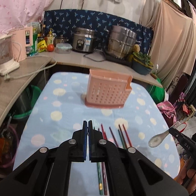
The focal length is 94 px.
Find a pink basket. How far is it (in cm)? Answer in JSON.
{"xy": [108, 93], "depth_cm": 35.1}
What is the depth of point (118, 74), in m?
0.37
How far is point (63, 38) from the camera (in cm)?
89.6
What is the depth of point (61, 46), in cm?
75.1
